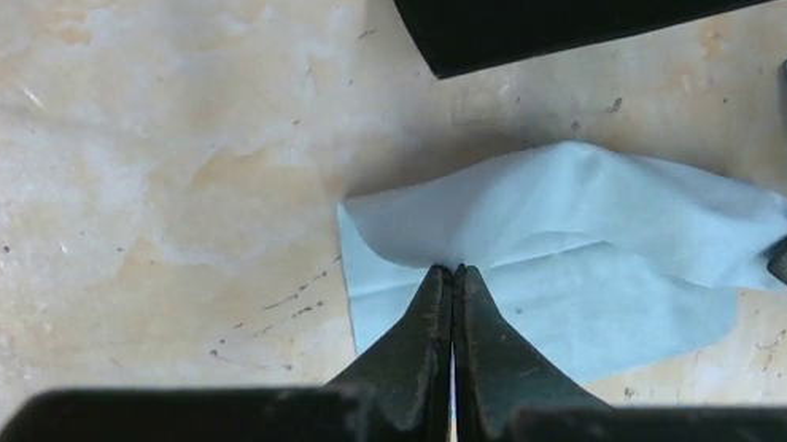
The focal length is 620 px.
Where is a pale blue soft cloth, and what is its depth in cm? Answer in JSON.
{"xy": [639, 298], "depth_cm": 20.8}
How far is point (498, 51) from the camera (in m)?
0.145
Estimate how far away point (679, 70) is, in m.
0.199
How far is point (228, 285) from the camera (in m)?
0.172
